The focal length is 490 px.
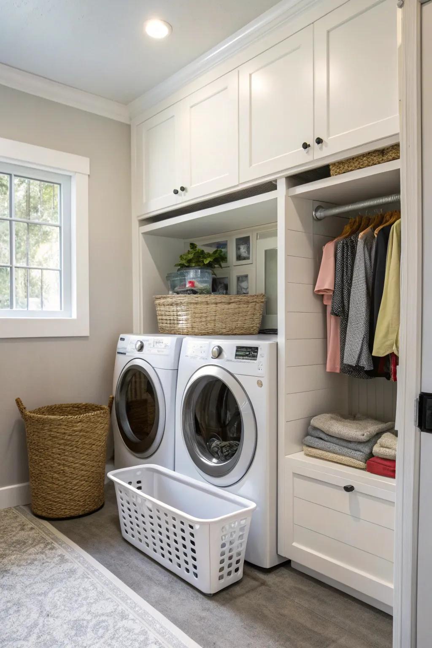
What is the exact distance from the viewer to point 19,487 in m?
2.78

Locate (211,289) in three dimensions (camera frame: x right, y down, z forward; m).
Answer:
(-0.03, -0.21, 2.88)

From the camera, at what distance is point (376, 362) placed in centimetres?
201

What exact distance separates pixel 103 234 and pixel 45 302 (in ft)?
1.86

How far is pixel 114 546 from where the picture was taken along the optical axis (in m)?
2.28

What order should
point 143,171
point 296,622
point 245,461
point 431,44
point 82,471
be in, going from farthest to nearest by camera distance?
point 143,171 → point 82,471 → point 245,461 → point 296,622 → point 431,44

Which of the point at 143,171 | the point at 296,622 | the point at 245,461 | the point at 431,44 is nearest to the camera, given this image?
the point at 431,44

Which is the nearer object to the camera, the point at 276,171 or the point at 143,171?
the point at 276,171

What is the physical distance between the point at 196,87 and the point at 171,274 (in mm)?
1055

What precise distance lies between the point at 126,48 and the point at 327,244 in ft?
4.75

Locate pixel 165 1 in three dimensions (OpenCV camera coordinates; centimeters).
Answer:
(-22, -139, 210)

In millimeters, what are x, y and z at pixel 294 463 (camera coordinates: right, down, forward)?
(334, 592, 2068)

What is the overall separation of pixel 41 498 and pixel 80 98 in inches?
91.6

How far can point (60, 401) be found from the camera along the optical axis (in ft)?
9.61

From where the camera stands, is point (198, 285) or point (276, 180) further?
point (198, 285)

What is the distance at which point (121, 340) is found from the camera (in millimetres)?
3016

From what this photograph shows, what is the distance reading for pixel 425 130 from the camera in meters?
1.10

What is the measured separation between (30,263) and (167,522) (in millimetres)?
1714

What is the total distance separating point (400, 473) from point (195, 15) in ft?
6.93

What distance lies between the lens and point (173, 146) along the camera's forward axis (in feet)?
9.26

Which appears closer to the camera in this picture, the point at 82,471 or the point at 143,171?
the point at 82,471

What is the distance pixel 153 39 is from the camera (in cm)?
239

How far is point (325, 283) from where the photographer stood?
2.14 metres
